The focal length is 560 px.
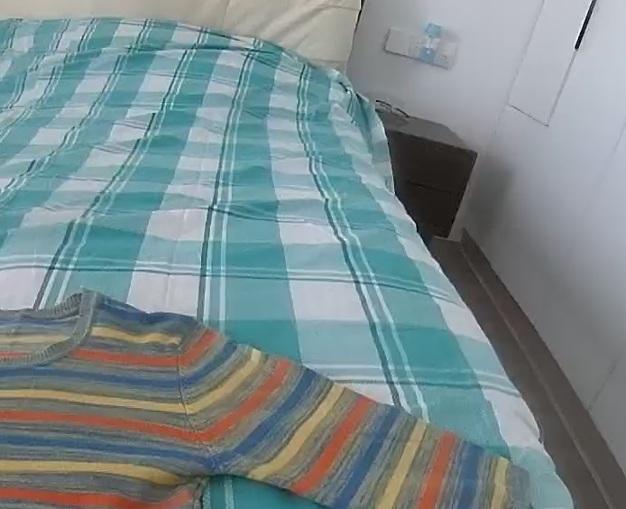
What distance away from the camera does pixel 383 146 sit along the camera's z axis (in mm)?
1503

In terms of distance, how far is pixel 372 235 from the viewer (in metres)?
0.787

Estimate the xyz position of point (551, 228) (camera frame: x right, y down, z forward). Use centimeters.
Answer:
(71.8, -10.8, 159.6)

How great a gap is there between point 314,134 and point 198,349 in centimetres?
93.5

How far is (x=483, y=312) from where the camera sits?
68.70 inches

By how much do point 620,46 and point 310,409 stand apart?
1.494 metres

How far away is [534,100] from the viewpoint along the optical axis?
1.844 meters

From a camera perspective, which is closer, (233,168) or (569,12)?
(233,168)

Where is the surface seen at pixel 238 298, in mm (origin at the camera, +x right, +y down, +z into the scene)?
(-78, 45, 583)

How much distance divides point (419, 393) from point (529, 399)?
1.054 metres

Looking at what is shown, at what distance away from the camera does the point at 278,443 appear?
16.12 inches

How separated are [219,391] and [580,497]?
101.1cm

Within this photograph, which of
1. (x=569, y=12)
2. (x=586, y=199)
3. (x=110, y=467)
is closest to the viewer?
(x=110, y=467)

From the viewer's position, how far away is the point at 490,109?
208.4 cm

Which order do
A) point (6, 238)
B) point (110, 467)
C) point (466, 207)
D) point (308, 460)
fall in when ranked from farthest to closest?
1. point (466, 207)
2. point (6, 238)
3. point (308, 460)
4. point (110, 467)

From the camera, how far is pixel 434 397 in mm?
487

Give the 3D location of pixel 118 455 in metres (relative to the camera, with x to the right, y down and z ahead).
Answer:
(-0.145, 0.138, 0.368)

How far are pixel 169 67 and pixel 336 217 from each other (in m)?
0.904

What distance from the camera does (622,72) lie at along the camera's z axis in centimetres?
134.9

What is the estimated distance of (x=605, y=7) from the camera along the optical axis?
146.4 cm

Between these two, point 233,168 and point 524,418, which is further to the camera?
point 233,168

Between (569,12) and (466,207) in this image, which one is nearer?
(569,12)

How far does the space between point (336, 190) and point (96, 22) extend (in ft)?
3.703
